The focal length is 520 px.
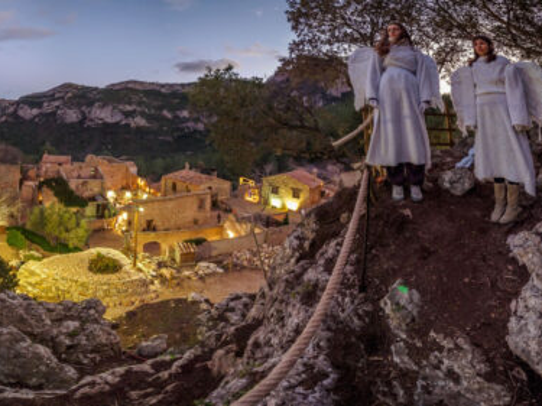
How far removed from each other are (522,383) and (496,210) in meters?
1.86

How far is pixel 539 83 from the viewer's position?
5.38 m

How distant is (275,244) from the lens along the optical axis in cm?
2593

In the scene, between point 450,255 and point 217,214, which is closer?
point 450,255

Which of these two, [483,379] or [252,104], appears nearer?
[483,379]

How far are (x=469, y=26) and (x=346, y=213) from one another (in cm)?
550

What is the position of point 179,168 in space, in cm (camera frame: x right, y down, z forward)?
(-975, -369, 5404)

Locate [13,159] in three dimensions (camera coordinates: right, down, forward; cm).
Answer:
(-2588, -439, 4866)

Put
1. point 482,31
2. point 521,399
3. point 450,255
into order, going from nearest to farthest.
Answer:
1. point 521,399
2. point 450,255
3. point 482,31

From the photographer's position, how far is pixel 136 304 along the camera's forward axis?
17698 mm

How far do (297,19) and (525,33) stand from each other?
479cm

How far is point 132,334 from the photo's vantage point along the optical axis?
498 inches

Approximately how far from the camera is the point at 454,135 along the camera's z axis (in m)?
9.39

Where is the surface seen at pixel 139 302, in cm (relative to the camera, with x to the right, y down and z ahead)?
(-469, 356, 1787)

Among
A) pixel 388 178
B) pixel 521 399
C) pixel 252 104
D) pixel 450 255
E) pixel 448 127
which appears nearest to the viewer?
pixel 521 399

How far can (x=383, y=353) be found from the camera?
4279 mm

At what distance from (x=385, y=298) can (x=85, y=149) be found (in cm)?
7692

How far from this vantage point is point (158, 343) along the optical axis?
951 cm

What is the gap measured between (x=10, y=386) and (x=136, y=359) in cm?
236

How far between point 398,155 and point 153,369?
3.91 metres

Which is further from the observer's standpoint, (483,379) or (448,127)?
(448,127)

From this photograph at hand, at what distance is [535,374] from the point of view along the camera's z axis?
3.76 m

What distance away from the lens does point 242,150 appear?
12.1m
